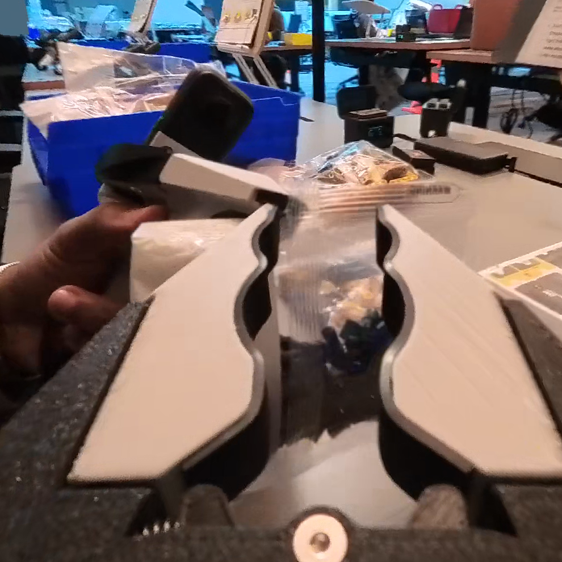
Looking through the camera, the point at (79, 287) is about 23.9 centimetres away.
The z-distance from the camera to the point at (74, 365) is 8.5 centimetres.
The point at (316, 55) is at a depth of 167.6 centimetres.
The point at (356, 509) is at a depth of 19.6 centimetres.
